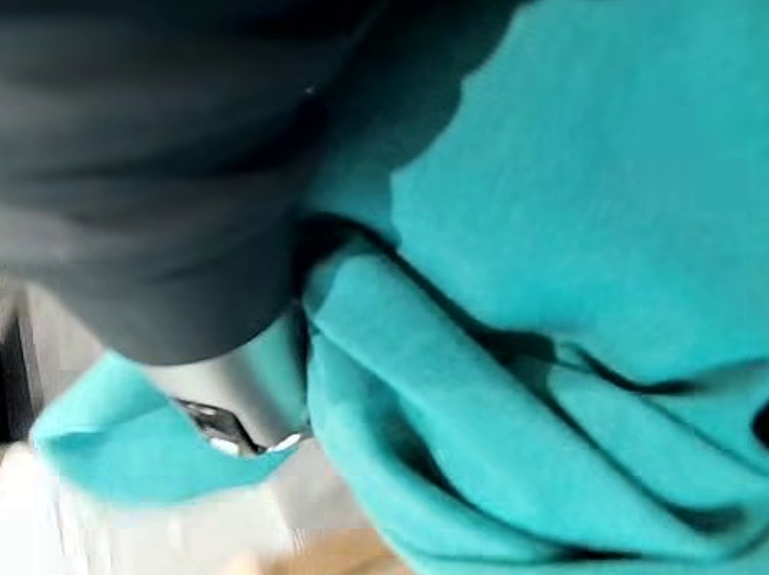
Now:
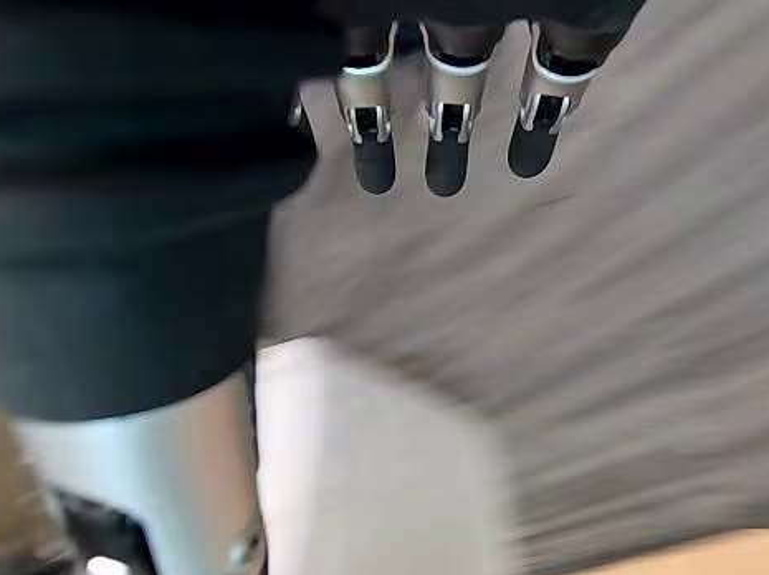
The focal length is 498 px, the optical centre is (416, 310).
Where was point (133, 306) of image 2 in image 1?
on the gripper
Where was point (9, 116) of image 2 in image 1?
on the gripper
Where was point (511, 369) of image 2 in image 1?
hidden
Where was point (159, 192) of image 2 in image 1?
on the gripper
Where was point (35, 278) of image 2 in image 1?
on the gripper
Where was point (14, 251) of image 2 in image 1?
on the gripper
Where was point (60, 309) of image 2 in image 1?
on the gripper
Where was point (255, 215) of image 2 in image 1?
on the gripper
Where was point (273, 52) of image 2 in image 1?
on the gripper
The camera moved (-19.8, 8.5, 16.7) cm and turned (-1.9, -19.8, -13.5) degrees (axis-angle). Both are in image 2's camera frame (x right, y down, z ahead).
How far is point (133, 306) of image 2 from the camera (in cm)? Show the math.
Match in image 1: it moves with the camera, so can't triangulate
Depth ≈ 7.5 cm
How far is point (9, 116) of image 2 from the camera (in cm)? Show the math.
Match in image 1: it moves with the camera, so can't triangulate
Depth ≈ 5.4 cm
